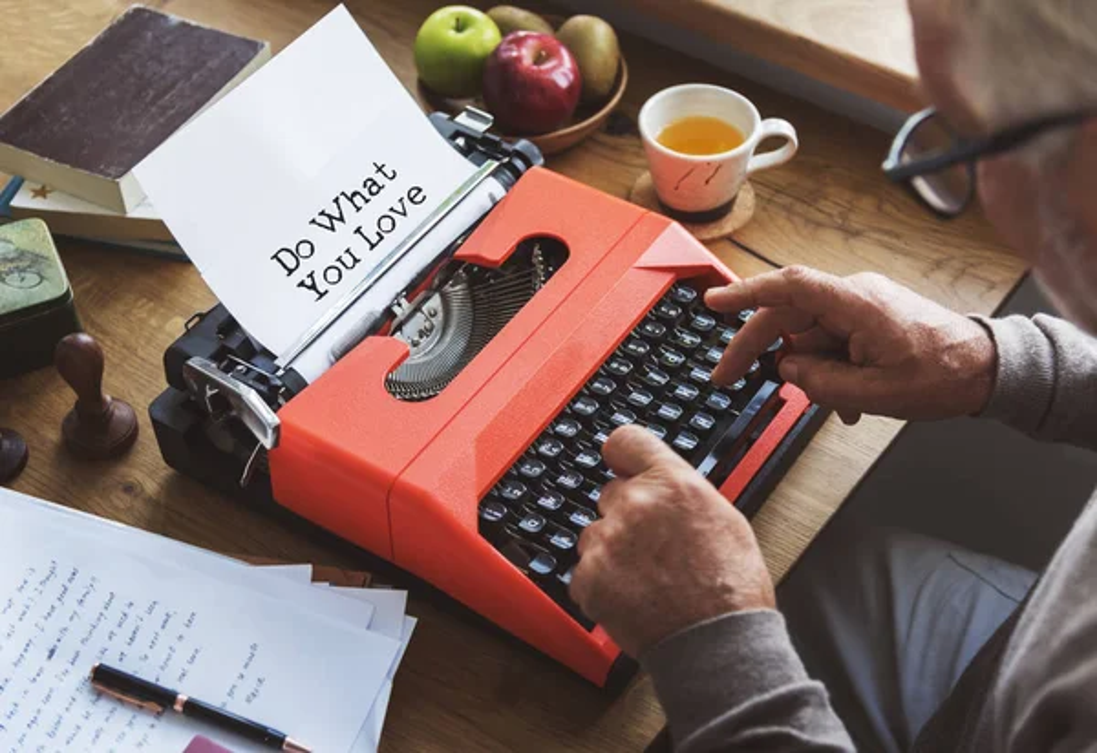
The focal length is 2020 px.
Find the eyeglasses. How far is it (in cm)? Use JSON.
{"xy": [955, 156], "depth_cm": 101.1}
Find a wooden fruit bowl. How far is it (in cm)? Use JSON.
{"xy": [549, 139], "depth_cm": 149.7}
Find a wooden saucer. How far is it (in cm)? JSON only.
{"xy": [699, 229], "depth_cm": 146.5}
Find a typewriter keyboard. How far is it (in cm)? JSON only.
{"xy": [615, 401], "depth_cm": 129.4}
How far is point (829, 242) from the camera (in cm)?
146.8
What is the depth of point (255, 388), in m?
1.242
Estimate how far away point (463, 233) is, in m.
1.348
